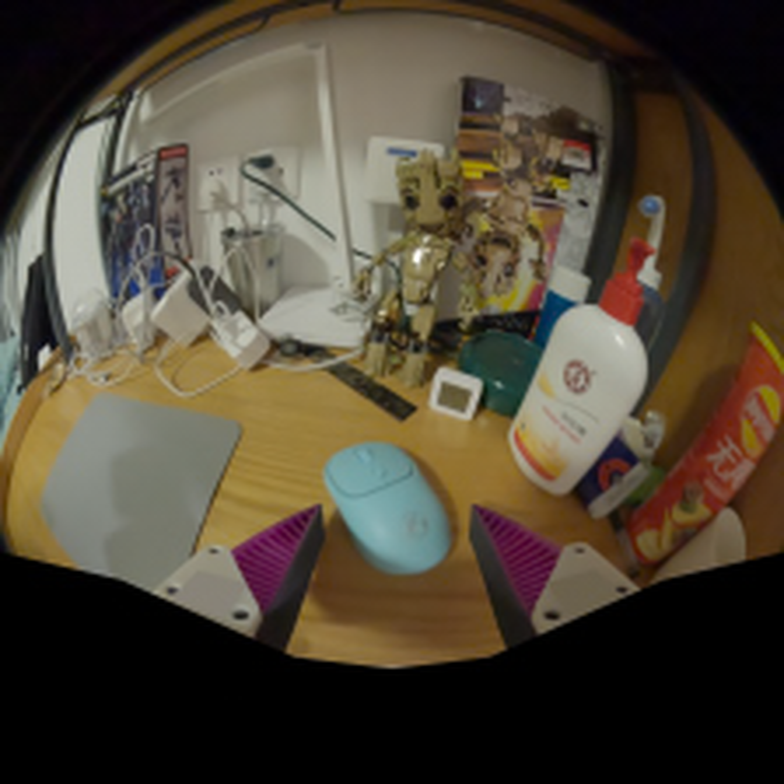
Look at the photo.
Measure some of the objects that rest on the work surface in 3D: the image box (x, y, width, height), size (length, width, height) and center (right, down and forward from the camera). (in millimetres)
blue computer mouse: [326, 441, 126, 133], [98, 58, 32], [-4, 78, 192] mm

